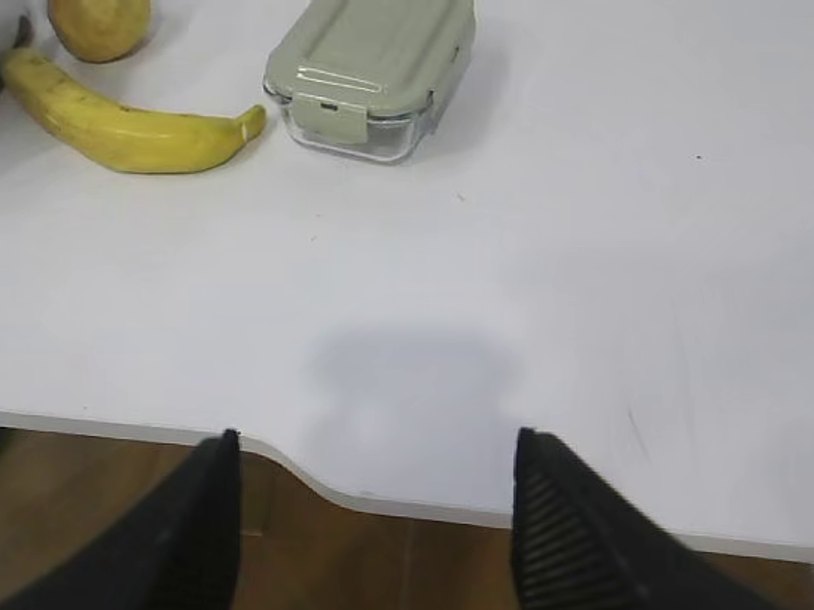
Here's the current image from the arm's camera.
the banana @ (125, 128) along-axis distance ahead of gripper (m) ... 0.351
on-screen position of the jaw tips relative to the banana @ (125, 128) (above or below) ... below
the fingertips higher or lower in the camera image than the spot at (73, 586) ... higher
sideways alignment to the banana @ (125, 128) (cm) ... 14.0 left
